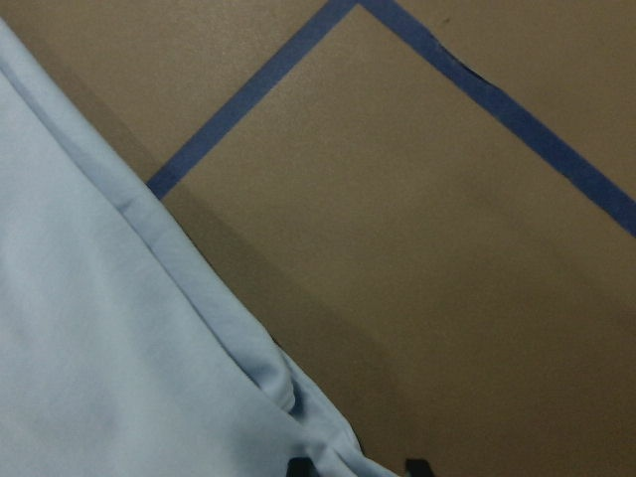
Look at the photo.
> What depth does the camera see the spot at pixel 525,283 at?
1: 16 centimeters
2: 33 centimeters
1
> Tell me the distance between the camera and the spot at pixel 422,96.
1: 18 centimeters
2: 11 centimeters
1
> Need depth of the spot at pixel 362,386 from the camera.
1: 25 centimeters
2: 17 centimeters
2
> Distance between the spot at pixel 525,283 and the spot at pixel 219,161 please
1: 13 centimeters
2: 59 centimeters
3: 128 centimeters
4: 27 centimeters
1
> How far is the spot at pixel 264,141 from where the picture was taken?
1: 89 centimeters
2: 41 centimeters
3: 19 centimeters
4: 9 centimeters
3
> Estimate how far the spot at pixel 469,179 lies from the spot at pixel 362,386 in the physical scene.
1: 4 centimeters
2: 9 centimeters
3: 18 centimeters
4: 2 centimeters
2
> Estimate the real-world distance between the spot at pixel 264,141 and the spot at pixel 219,397.
1: 29 centimeters
2: 17 centimeters
3: 10 centimeters
3
